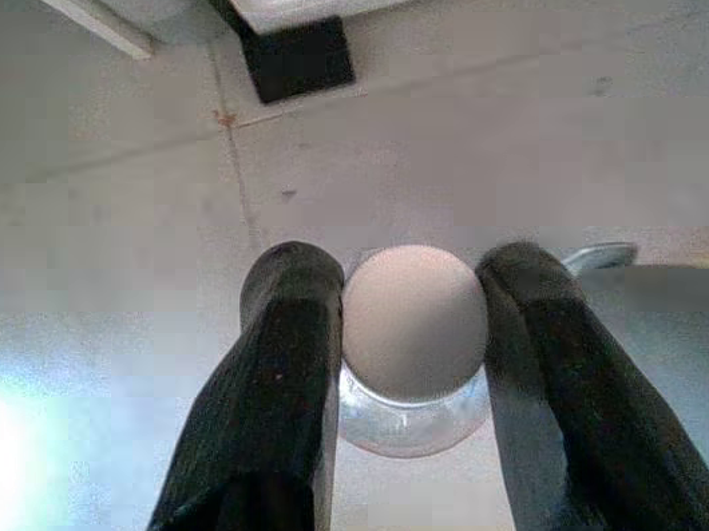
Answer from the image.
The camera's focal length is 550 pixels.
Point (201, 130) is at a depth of 0.638 meters.
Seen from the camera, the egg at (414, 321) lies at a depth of 0.091 meters.
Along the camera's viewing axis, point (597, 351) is 0.067 meters out.
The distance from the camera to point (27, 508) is 0.733 meters.
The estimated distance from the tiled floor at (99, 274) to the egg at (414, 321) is 0.671 meters.
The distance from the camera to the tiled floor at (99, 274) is 0.679 meters.
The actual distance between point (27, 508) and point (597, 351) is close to 0.863 meters.
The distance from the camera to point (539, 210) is 0.595 meters.
